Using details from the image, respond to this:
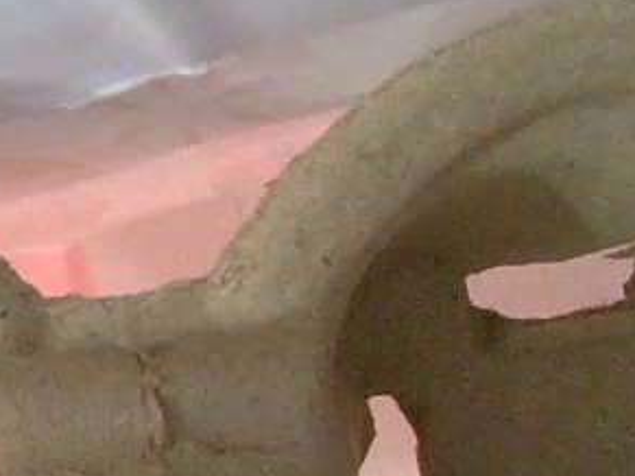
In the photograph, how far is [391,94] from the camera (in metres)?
0.07

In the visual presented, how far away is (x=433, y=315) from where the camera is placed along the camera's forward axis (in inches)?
4.03

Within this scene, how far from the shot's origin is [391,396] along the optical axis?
0.10 meters

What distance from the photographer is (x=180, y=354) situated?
0.228 feet

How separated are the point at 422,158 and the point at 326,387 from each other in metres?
0.02

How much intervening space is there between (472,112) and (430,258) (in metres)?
0.03

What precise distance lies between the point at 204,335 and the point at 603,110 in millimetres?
38

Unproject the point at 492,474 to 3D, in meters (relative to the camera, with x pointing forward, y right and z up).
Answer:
(0.103, 0.020, -0.028)

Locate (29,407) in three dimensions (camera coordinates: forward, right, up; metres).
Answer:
(0.068, -0.024, -0.014)

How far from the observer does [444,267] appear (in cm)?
10.2

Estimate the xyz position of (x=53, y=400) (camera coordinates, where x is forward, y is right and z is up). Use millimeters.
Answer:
(69, -22, -14)

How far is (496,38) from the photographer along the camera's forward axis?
0.07 meters

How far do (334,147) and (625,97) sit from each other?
0.081 feet

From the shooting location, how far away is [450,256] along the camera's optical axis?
100 mm

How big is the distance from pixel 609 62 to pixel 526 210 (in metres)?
0.03

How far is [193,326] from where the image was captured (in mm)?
68

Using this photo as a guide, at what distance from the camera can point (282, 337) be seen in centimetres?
7.0
